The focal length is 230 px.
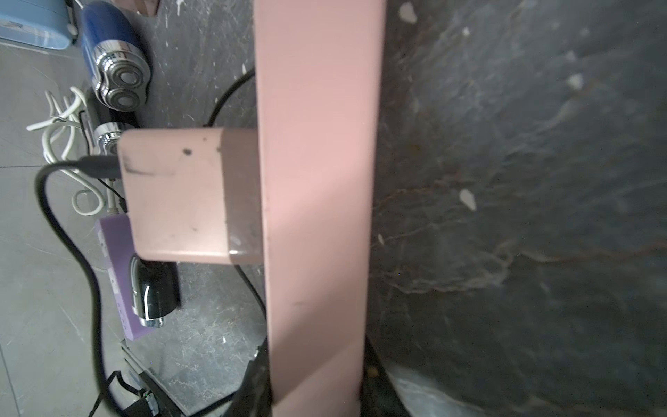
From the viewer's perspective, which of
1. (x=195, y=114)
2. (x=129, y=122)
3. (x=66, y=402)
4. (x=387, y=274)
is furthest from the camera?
(x=66, y=402)

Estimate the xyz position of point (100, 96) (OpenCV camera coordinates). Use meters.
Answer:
(-0.181, -0.086, 0.191)

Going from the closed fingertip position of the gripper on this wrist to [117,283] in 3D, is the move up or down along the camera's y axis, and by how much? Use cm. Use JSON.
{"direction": "down", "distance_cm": 4.0}

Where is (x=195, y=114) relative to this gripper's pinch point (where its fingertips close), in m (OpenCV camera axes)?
(-0.090, -0.113, 0.071)

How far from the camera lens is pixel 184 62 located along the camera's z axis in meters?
0.163

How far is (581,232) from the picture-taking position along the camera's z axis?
58 millimetres

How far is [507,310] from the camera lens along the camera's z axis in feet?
0.231

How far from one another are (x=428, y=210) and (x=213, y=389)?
274 millimetres

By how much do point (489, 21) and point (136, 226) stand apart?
11.9 centimetres

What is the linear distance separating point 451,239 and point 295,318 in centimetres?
5.5

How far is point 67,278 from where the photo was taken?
1.823 ft

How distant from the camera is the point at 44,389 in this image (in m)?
0.509

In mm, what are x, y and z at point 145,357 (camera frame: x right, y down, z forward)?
(-328, 258, 435)

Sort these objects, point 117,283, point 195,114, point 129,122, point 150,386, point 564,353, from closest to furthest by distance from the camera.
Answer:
point 564,353
point 195,114
point 129,122
point 117,283
point 150,386

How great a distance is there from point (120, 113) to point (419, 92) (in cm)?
26.9

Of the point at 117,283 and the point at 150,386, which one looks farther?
the point at 150,386

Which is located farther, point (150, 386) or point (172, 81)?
point (150, 386)

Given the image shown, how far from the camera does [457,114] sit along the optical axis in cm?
7.0

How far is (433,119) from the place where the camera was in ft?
0.242

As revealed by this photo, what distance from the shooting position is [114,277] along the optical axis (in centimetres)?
31.0

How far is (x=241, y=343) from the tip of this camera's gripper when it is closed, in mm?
117

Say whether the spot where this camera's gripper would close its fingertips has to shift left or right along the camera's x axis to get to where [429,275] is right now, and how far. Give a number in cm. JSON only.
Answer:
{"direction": "right", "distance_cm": 3.8}

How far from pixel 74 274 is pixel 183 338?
529mm

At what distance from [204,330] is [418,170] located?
239 mm

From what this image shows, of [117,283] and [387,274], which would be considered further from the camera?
[117,283]

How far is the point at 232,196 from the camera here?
0.239ft

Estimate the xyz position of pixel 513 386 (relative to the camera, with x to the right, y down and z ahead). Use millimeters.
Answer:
(61, 52, 73)
